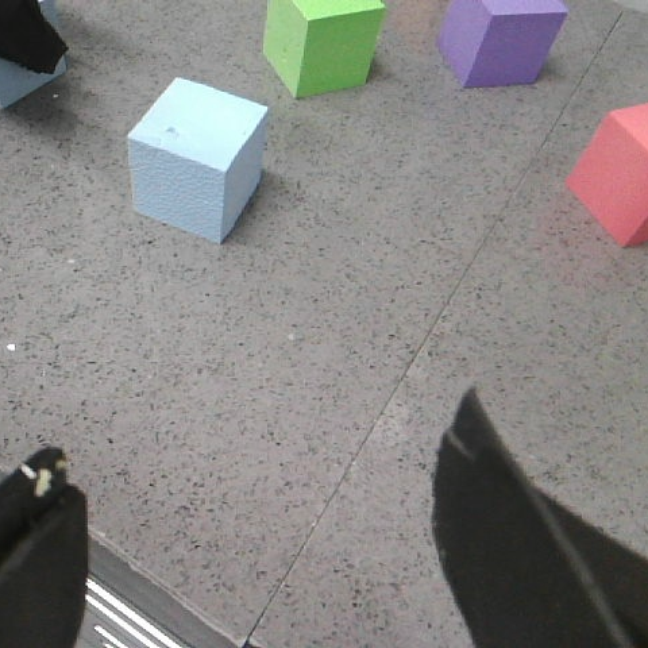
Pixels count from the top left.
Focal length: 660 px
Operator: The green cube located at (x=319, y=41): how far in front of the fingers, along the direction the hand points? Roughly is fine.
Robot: 15 in
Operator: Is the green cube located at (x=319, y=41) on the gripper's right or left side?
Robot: Right
